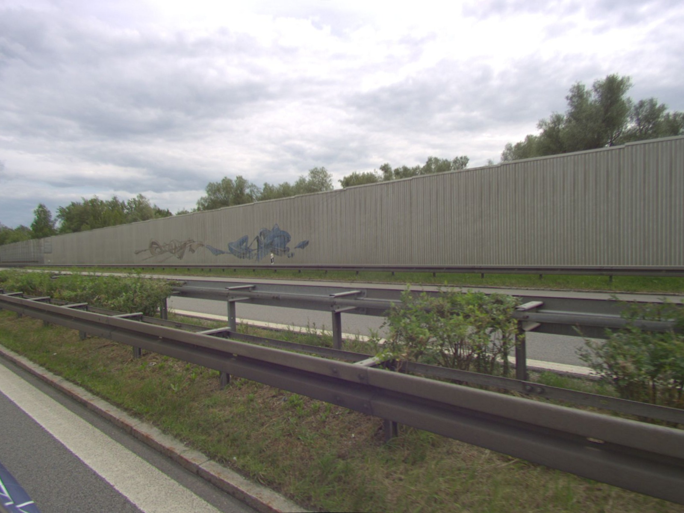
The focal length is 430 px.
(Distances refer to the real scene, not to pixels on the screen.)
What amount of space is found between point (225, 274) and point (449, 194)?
14989mm

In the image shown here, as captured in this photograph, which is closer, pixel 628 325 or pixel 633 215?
pixel 628 325

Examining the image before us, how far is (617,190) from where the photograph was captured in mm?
14398

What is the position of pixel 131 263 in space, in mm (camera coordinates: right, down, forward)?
(-20673, 659, 41260)

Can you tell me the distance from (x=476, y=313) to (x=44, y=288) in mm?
10787

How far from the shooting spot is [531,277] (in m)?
14.8

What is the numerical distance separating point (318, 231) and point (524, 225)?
35.7ft

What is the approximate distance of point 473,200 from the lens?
17594mm

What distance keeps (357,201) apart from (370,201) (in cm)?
86

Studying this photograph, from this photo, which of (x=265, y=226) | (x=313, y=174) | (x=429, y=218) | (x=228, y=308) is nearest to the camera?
(x=228, y=308)

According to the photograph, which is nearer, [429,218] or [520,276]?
[520,276]

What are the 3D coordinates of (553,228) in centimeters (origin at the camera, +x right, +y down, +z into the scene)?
(763, -98, 1569)

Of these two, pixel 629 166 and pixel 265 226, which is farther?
pixel 265 226

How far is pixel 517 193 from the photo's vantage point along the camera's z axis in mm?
16426

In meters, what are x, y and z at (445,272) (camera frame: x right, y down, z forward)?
(3.92, 0.57, 16.42)

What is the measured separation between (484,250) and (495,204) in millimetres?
1813

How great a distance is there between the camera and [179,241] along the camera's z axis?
34453 mm

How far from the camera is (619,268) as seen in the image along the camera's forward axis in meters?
12.8

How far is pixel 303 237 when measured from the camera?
24.3 m

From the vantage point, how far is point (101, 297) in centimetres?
710

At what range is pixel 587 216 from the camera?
14.9 meters

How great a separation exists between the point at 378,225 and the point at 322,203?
3.96 m

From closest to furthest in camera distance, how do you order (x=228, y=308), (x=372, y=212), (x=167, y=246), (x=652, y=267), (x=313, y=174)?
(x=228, y=308), (x=652, y=267), (x=372, y=212), (x=167, y=246), (x=313, y=174)
